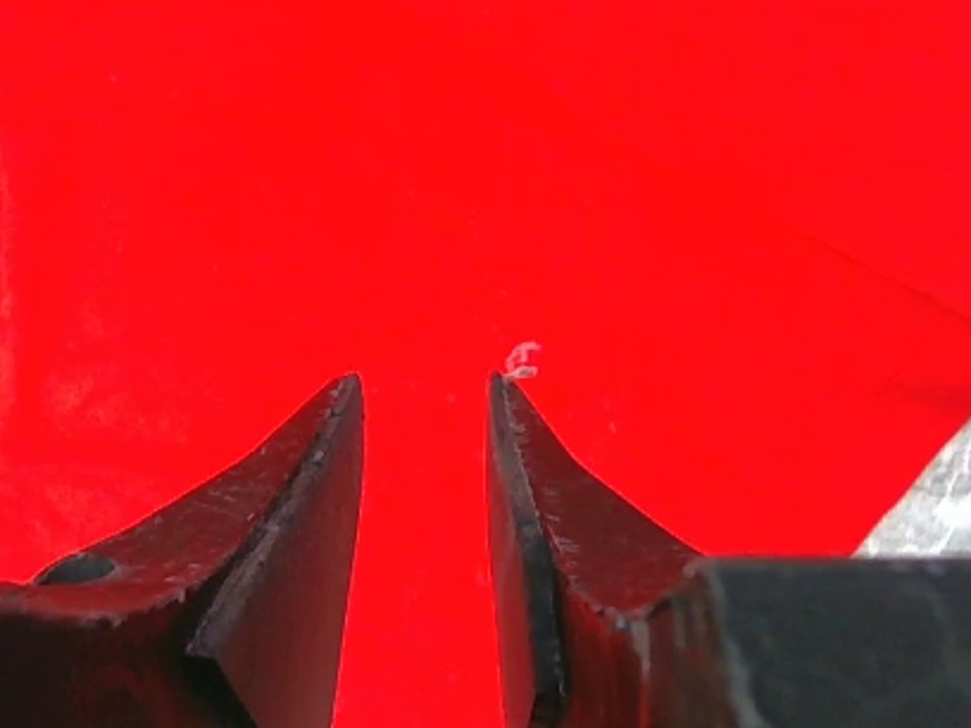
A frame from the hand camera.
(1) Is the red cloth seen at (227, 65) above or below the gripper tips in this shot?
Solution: above
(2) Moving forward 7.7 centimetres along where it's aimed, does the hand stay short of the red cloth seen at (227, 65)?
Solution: yes
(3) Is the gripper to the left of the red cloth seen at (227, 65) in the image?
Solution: no
